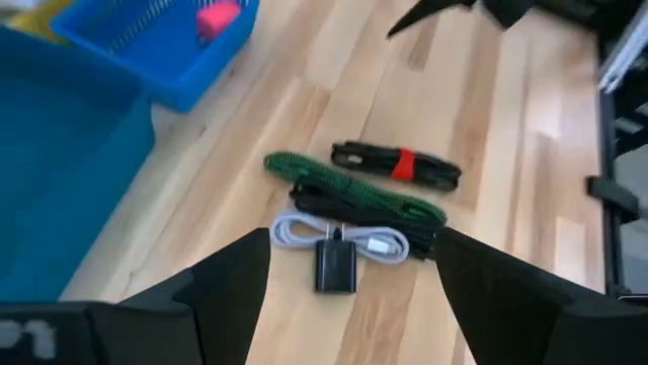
Input: Fingertips to the small black plug-in charger block at 334,248, what's the distance, in cm? Answer in JSON.
Output: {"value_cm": 14.3}
Input: What move in the plane perpendicular to the gripper's axis makes the tool tip face the yellow tray at 30,21 head-on, in cm? Answer in JSON. Use signs: + is left and up.
Output: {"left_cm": 23.9, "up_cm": 8.8}
Input: Should the hand be moved left or right to match up with the blue tray at 152,44? Answer in JSON.
Output: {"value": "left"}
Input: How much approach distance remains between the fingertips and the yellow tray at 30,21, in cm? Answer in JSON.
Output: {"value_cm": 18.2}
Input: How far must the jaws travel forward to reach the level of the blue tray at 152,44, in cm? Answer in JSON.
Output: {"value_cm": 26.0}
Input: Using the camera on my hand, how far up or down is the blue tray at 152,44 from where I point, in cm? Answer in JSON. Count up as positive.
Output: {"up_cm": 7.8}
